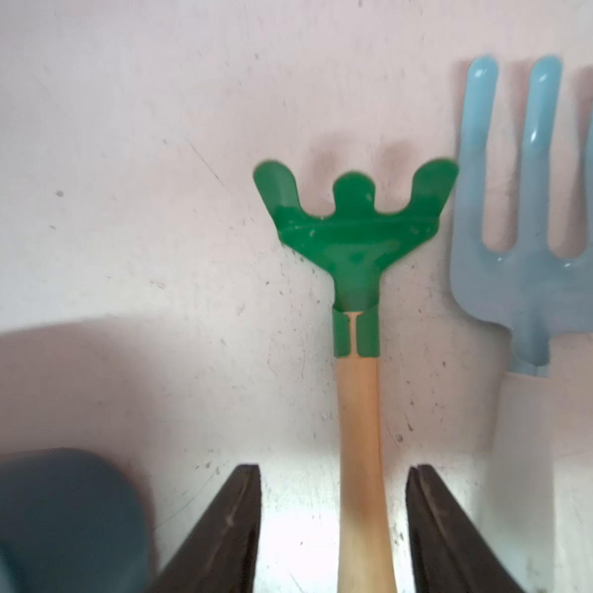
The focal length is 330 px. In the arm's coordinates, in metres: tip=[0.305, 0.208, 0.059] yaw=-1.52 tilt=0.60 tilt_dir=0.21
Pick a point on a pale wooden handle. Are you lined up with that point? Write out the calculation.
Pale wooden handle: pixel (367, 575)
Spot straight below the gripper: (353, 453)
Offset right in the picture ≈ 0.006 m
Offset up in the picture ≈ -0.037 m
Picture right, in the arm's axes = (cos(yaw), sin(yaw)) = (cos(-1.52), sin(-1.52)) = (0.051, -0.999)
Picture up, in the arm's axes = (-sin(yaw), cos(yaw)) = (0.999, 0.051)
Move = offset right × picture right + offset up × picture up = 0.006 × (0.051, -0.999) + (-0.037) × (0.999, 0.051) = (-0.037, -0.008) m
Goal = tip + move = (0.305, 0.208) + (-0.037, -0.008) = (0.268, 0.200) m
Length of the move = √((-0.037)² + (-0.008)²) = 0.038 m
Lined up (within 0.02 m)? 0.038 ≥ 0.02, so no
